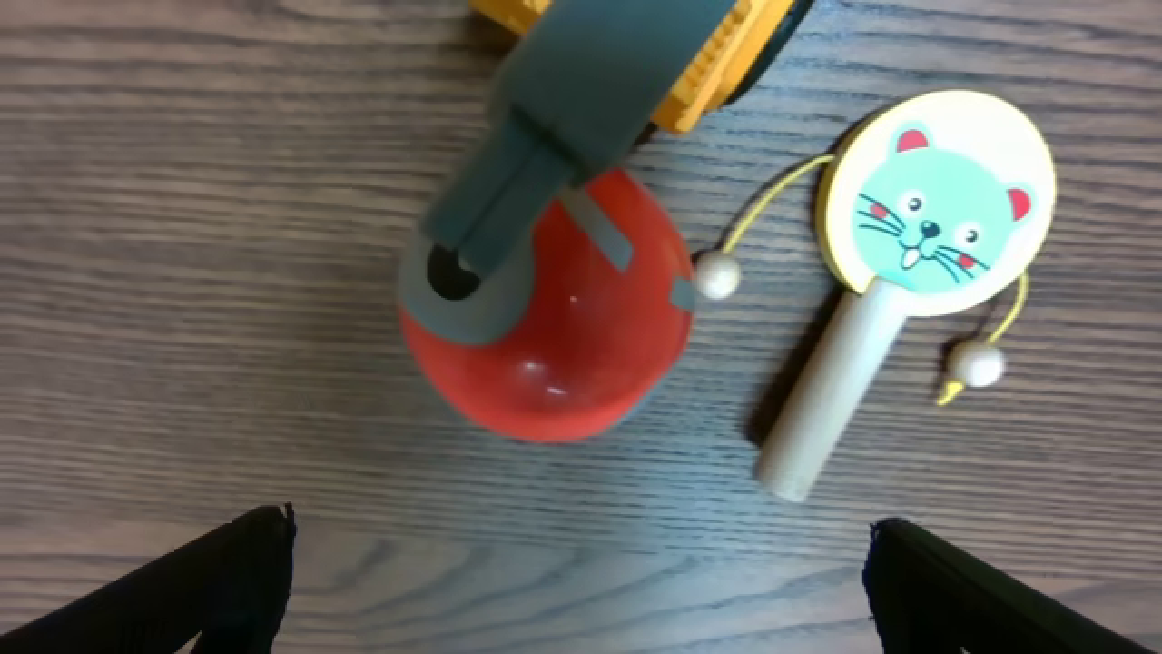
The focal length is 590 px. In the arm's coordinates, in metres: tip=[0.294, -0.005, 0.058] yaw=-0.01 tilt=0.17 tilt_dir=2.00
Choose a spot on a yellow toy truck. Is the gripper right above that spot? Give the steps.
Yellow toy truck: at (707, 73)
Spot straight below the gripper: (601, 379)
Offset right in the picture ≈ 0.018 m
Offset up in the picture ≈ 0.071 m
Picture right, in the arm's axes = (cos(yaw), sin(yaw)) = (cos(-0.01), sin(-0.01)) = (1.000, -0.010)
Picture up, in the arm's axes = (-sin(yaw), cos(yaw)) = (0.010, 1.000)
Move = offset right × picture right + offset up × picture up = 0.018 × (1.000, -0.010) + 0.071 × (0.010, 1.000) = (0.019, 0.071) m
Target = tip + move = (0.294, -0.005) + (0.019, 0.071) = (0.313, 0.066) m
Distance to move = √(0.019² + 0.071²) = 0.073 m
Lined up (within 0.02 m)? 0.073 ≥ 0.02, so no
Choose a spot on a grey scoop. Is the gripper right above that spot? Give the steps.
Grey scoop: at (590, 91)
Spot straight below the gripper: (601, 379)
Offset right in the picture ≈ 0.003 m
Offset up in the picture ≈ 0.065 m
Picture right, in the arm's axes = (cos(yaw), sin(yaw)) = (cos(-0.01), sin(-0.01)) = (1.000, -0.010)
Picture up, in the arm's axes = (-sin(yaw), cos(yaw)) = (0.010, 1.000)
Move = offset right × picture right + offset up × picture up = 0.003 × (1.000, -0.010) + 0.065 × (0.010, 1.000) = (0.004, 0.065) m
Target = tip + move = (0.294, -0.005) + (0.004, 0.065) = (0.298, 0.060) m
Distance to move = √(0.004² + 0.065²) = 0.065 m
Lined up (within 0.02 m)? 0.065 ≥ 0.02, so no
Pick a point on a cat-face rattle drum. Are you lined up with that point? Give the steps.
Cat-face rattle drum: at (926, 217)
Spot straight below the gripper: (601, 379)
Offset right in the picture ≈ 0.074 m
Offset up in the picture ≈ 0.046 m
Picture right, in the arm's axes = (cos(yaw), sin(yaw)) = (cos(-0.01), sin(-0.01)) = (1.000, -0.010)
Picture up, in the arm's axes = (-sin(yaw), cos(yaw)) = (0.010, 1.000)
Move = offset right × picture right + offset up × picture up = 0.074 × (1.000, -0.010) + 0.046 × (0.010, 1.000) = (0.074, 0.045) m
Target = tip + move = (0.294, -0.005) + (0.074, 0.045) = (0.368, 0.040) m
Distance to move = √(0.074² + 0.045²) = 0.087 m
Lined up (within 0.02 m)? 0.087 ≥ 0.02, so no
